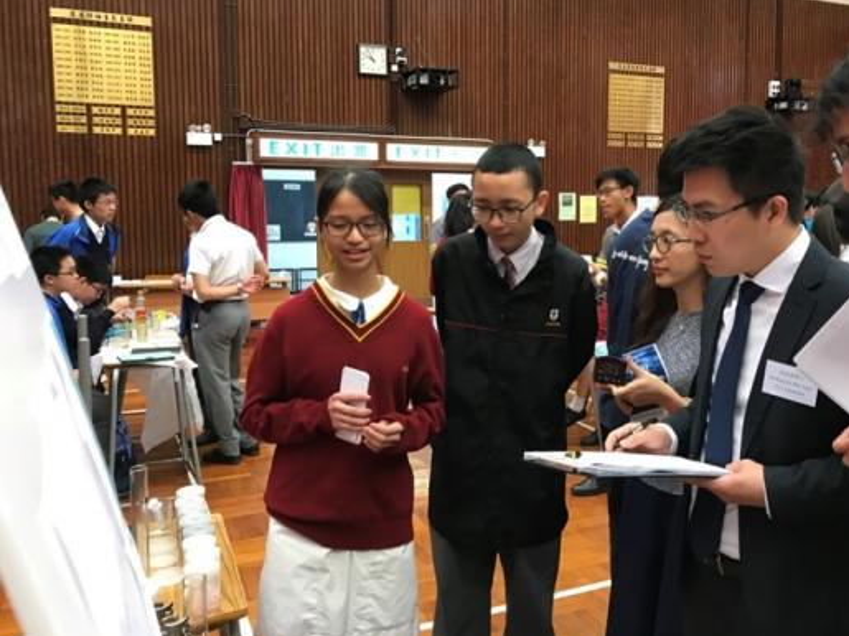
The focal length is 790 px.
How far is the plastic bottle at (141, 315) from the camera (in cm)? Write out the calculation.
Opposite edges: (139, 289), (141, 341)
Actual span ≈ 31.9 cm
Span in the image = √((141 - 139)² + (341 - 289)²) = 52 px
Distance = focal length · actual span / span in the image = 790 · 31.9 / 52 = 484.6 cm
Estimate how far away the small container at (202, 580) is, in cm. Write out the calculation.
Opposite edges: (208, 553), (206, 617)
Actual span ≈ 13.6 cm
Span in the image = √((208 - 206)² + (617 - 553)²) = 64 px
Distance = focal length · actual span / span in the image = 790 · 13.6 / 64 = 167.9 cm
